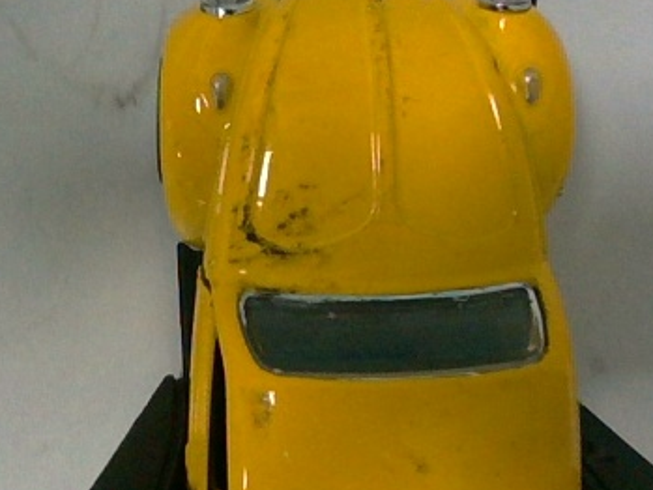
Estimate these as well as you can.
lens-to-spot at [77, 354] distance: 10.4 centimetres
the spot at [526, 393] range from camera: 7.5 centimetres
depth of the spot at [156, 483]: 7.8 centimetres
distance camera to the spot at [620, 462]: 7.8 centimetres
the spot at [620, 462] to the spot at [287, 436] dist: 3.4 centimetres
distance between the spot at [77, 354] and the spot at [526, 393]: 6.2 centimetres
distance between the spot at [425, 172] and the spot at [156, 483]: 4.3 centimetres
the spot at [287, 436] camera range: 7.0 centimetres
